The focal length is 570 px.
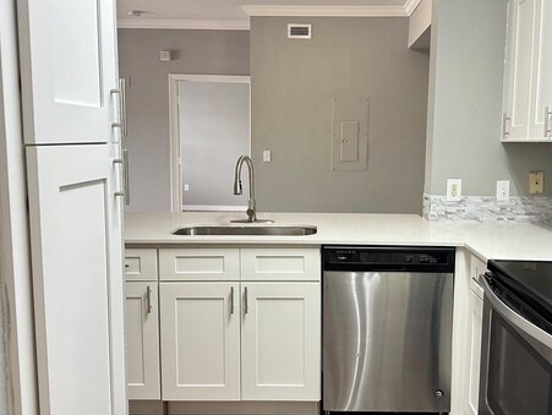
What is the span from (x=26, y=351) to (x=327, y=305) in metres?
1.73

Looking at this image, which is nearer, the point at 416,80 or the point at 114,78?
the point at 114,78

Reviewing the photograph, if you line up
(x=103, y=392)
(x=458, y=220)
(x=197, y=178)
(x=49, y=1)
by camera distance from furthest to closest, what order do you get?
(x=197, y=178)
(x=458, y=220)
(x=103, y=392)
(x=49, y=1)

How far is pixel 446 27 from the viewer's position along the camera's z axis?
2.98 m

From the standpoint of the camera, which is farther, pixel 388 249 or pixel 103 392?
pixel 388 249

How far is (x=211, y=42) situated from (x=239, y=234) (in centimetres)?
379

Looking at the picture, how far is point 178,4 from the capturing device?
5259 millimetres

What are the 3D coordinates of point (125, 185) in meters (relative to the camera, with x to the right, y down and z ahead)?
(-0.40, -0.06, 1.56)

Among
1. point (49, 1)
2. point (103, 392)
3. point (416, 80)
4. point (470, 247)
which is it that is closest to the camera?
point (49, 1)

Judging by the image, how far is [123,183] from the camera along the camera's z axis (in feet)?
5.08

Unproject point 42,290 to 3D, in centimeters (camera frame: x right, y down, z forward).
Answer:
(-41, 15, 104)

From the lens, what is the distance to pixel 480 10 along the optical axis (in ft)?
9.67

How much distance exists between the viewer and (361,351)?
2600mm

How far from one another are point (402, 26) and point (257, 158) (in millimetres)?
1799

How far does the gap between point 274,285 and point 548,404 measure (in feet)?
4.50

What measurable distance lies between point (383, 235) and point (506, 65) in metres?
1.17

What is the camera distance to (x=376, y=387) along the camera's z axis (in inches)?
103

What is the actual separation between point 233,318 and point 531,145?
5.92 ft

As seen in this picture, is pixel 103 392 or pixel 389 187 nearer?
pixel 103 392

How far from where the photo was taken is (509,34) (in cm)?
291

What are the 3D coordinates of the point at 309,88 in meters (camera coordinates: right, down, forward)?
(0.31, -1.10, 5.31)

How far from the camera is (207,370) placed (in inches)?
106

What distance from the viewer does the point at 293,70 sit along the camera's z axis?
5296 millimetres
